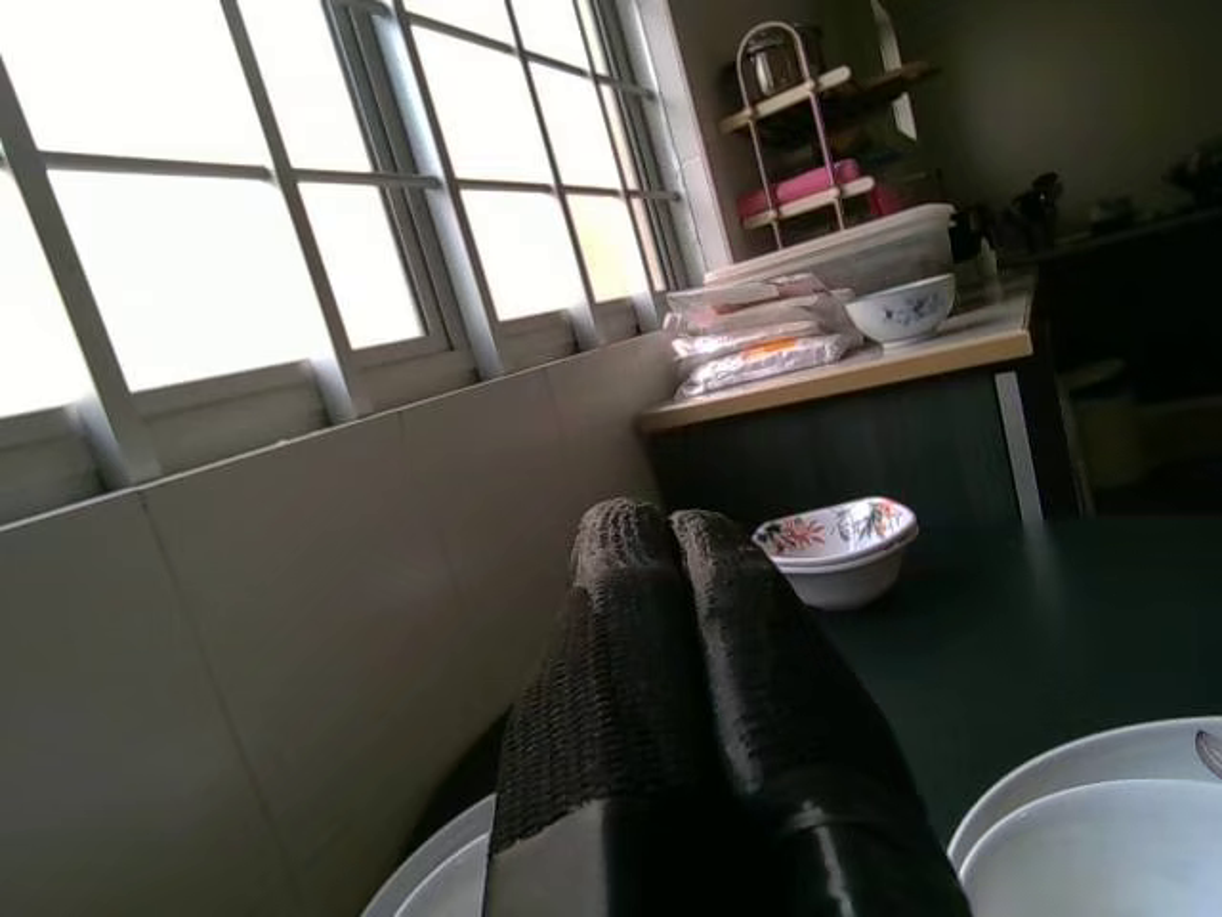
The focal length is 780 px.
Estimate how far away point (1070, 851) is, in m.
0.273
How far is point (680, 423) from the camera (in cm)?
86.2
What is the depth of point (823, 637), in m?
0.073
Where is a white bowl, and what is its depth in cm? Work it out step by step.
Location: (898, 316)
Edge pixels: (858, 328), (953, 300)
Size in pixels = √((953 − 858)² + (328 − 300)²) = 99 px
Physical size ≈ 10.0 cm
Depth = focal length × physical size / size in pixels = 780 × 10.0 / 99 = 78.8 cm
